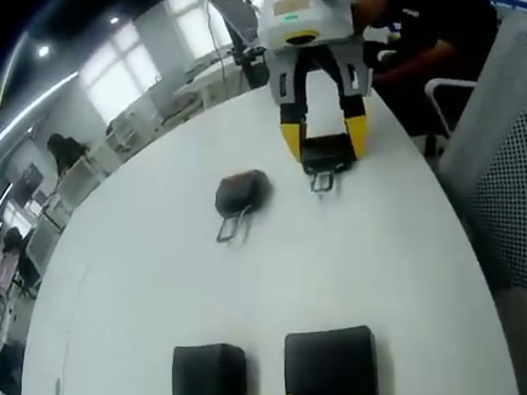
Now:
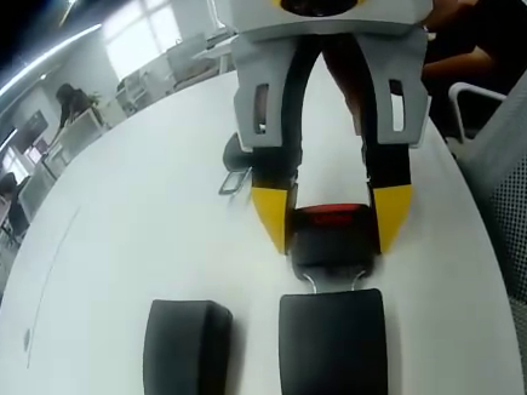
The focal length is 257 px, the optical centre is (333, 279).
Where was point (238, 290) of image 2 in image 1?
[245, 326]
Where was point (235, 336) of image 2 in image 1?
[248, 367]
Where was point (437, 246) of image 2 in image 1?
[421, 258]
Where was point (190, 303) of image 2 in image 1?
[207, 347]
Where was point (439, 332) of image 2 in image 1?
[428, 343]
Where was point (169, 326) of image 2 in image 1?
[190, 367]
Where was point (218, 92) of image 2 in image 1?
[207, 127]
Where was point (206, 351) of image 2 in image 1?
[224, 385]
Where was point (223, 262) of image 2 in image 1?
[230, 302]
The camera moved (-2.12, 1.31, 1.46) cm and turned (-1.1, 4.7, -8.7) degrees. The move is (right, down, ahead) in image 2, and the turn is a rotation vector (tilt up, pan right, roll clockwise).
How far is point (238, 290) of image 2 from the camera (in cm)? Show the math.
Match in image 1: (245, 326)
Lens distortion: small
Without the rotation = (245, 326) rotated by (1.1, -4.7, 8.7) degrees = (215, 307)
Shift in x = 215 - 238 = -23 px
Pixels from centre = 215 - 333 = -118 px
Depth = (focal length * move right - pixels from centre * move ahead) / shift = (257 * (-2.12) - (-118) * 1.46) / (-23) = (-544.84 - (-172.28)) / (-23) = -372.56 / (-23) = 16.2 cm
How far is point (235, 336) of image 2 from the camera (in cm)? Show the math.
Match in image 1: (248, 367)
Lens distortion: too large to triangulate
Depth by eye ~ 14.7 cm
